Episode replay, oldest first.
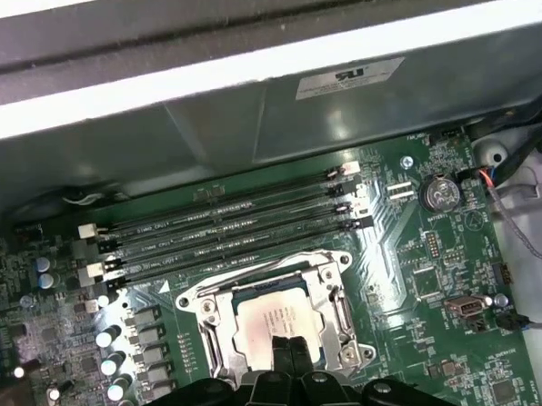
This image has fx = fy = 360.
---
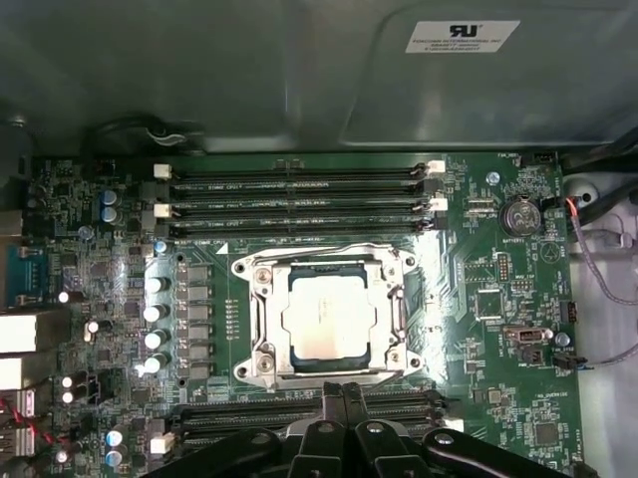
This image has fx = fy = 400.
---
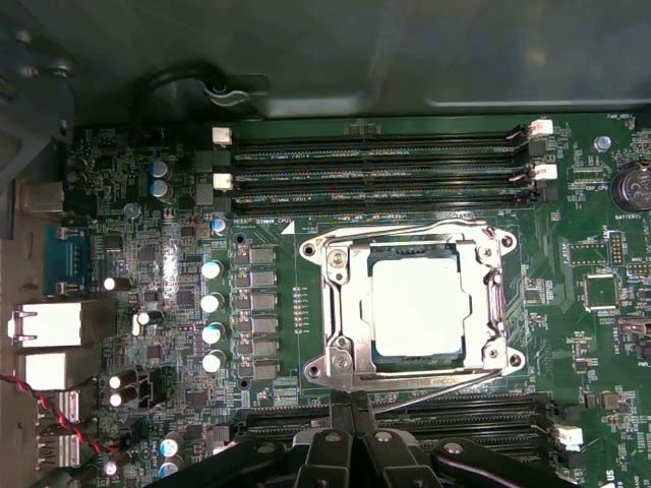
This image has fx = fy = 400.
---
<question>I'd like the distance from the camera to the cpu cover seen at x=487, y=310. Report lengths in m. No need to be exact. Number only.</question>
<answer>0.18</answer>
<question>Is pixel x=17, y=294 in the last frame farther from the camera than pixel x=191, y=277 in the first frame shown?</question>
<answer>no</answer>
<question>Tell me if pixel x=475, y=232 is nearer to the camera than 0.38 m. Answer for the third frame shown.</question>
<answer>yes</answer>
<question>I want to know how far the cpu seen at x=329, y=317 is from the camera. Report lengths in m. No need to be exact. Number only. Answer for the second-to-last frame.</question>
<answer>0.21</answer>
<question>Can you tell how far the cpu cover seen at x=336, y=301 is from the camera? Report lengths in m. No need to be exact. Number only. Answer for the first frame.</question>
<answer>0.20</answer>
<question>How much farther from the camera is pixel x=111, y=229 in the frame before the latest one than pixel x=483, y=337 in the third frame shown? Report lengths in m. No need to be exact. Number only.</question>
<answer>0.03</answer>
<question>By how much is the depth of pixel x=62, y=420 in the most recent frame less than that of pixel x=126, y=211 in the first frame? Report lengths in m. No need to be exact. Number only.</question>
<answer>0.06</answer>
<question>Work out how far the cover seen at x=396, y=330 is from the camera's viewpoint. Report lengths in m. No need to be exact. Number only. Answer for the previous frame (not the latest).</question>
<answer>0.21</answer>
